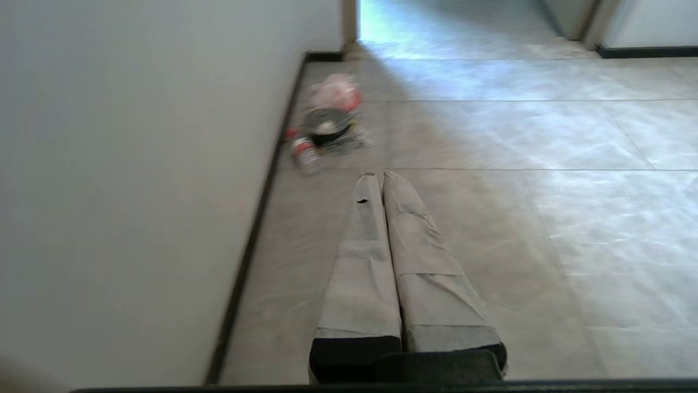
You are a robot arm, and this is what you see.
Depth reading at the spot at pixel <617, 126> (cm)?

about 124.8 cm

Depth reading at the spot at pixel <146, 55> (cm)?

about 49.2 cm

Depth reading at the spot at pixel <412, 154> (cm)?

about 117.8 cm

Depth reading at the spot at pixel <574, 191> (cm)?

about 103.0 cm

